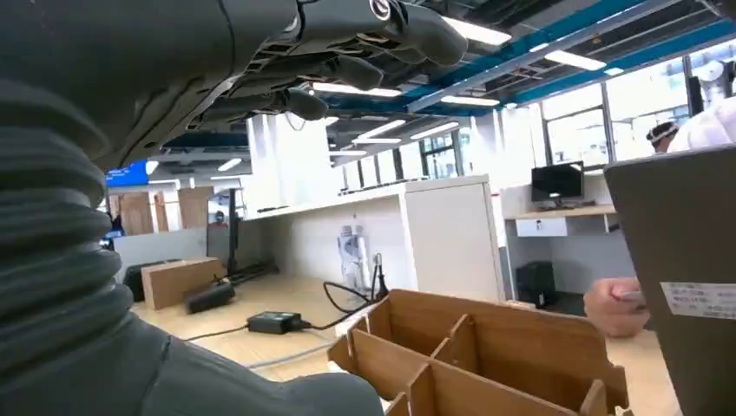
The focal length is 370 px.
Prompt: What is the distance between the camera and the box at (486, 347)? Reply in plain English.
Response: Looks like 28.7cm.

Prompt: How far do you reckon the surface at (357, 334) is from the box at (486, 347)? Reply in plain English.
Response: Just about 11.5cm.

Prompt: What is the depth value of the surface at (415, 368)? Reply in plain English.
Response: Estimated at 28.0cm.

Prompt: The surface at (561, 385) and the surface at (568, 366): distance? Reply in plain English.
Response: It comes to 1.6cm.

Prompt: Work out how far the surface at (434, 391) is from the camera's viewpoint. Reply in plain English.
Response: It's 26.4cm away.

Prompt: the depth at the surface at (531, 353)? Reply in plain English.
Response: Around 25.8cm.

